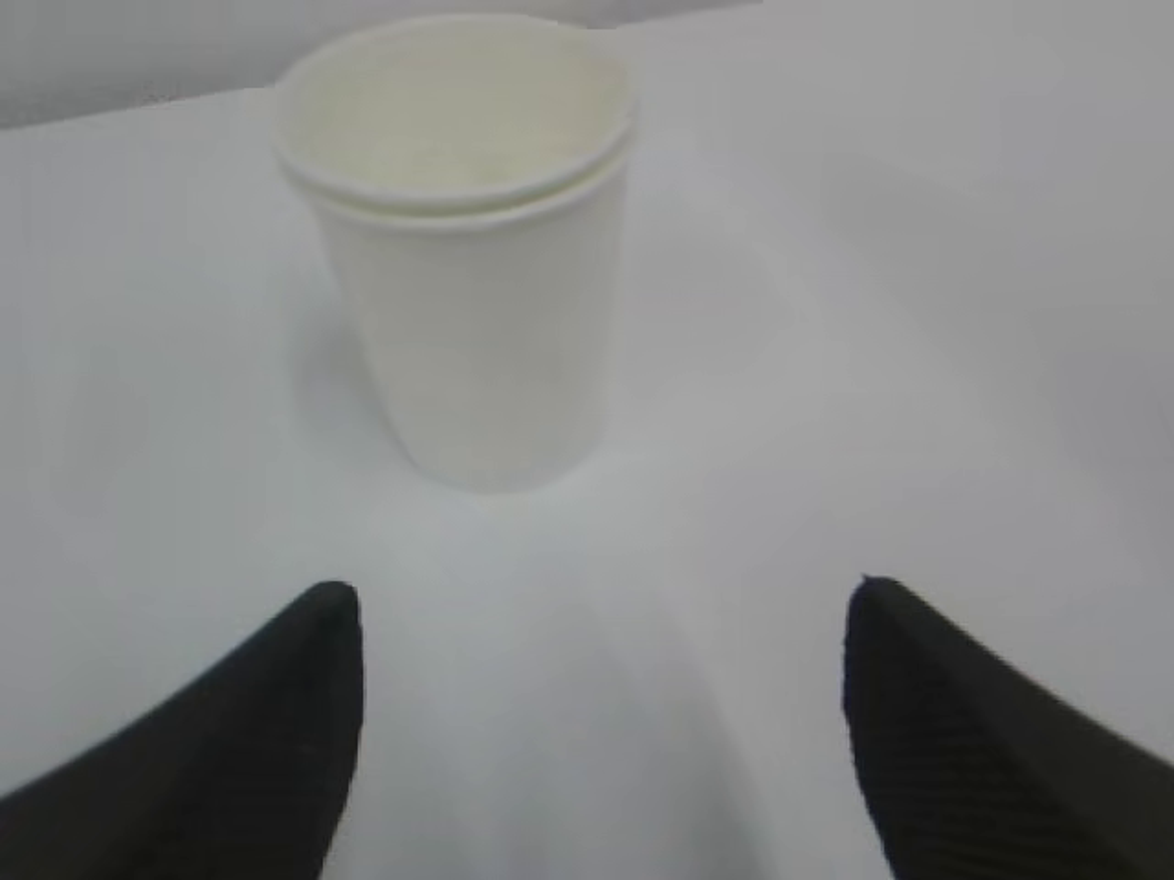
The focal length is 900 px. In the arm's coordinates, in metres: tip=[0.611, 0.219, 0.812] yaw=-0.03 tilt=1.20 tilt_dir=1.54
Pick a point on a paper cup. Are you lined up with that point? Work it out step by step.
Paper cup: pixel (468, 248)
Where the gripper would land if it went straight down: (603, 837)
Error right in the picture ≈ -0.023 m
Error up in the picture ≈ 0.063 m
Picture right, in the arm's axes = (cos(yaw), sin(yaw)) = (cos(-0.03), sin(-0.03)) = (1.000, -0.030)
Picture up, in the arm's axes = (-sin(yaw), cos(yaw)) = (0.030, 1.000)
Move = error right * picture right + error up * picture up = -0.023 * (1.000, -0.030) + 0.063 * (0.030, 1.000) = (-0.021, 0.064) m
Target = tip + move = (0.611, 0.219) + (-0.021, 0.064) = (0.590, 0.283) m
Distance to move = sqrt((-0.021)^2 + 0.064^2) = 0.067 m
Lined up (within 0.02 m)? 0.067 >= 0.02, so no
